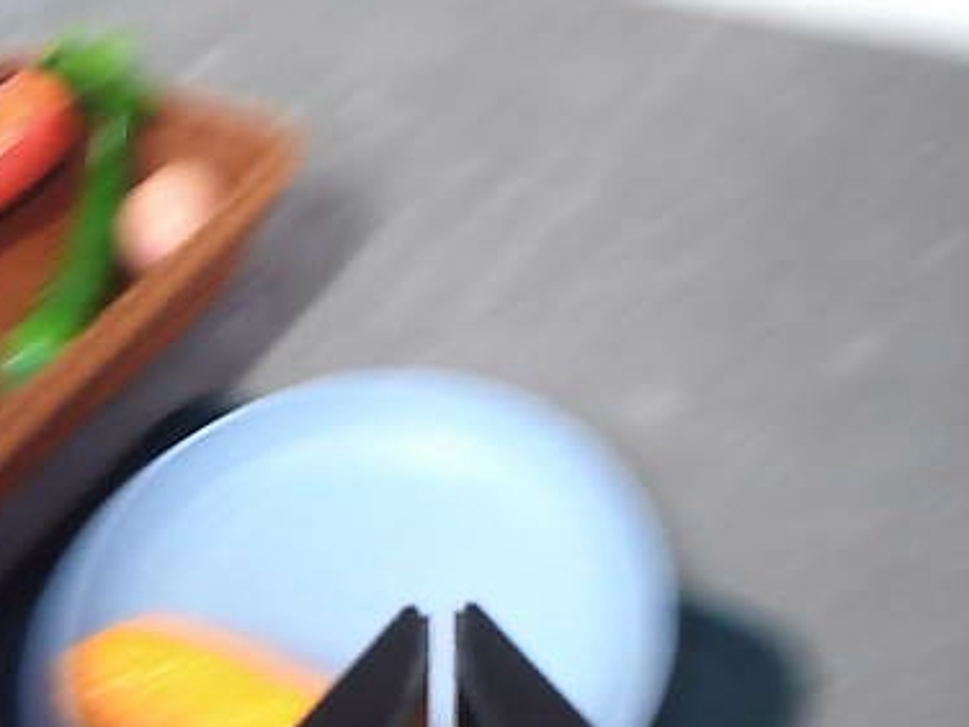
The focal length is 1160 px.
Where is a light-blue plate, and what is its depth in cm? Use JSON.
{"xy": [349, 498], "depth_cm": 44.2}
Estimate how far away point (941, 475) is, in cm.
44.8
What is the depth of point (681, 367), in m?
0.50
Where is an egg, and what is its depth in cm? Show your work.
Position in the image: (176, 197)
Endpoints: (117, 244), (216, 174)
Span in the image = sqrt((216 - 117)^2 + (244 - 174)^2) = 121 px
Real span: about 5.6 cm
Depth = focal length * real span / span in the image = 1160 * 5.6 / 121 = 53.7 cm
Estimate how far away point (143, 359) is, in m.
0.48
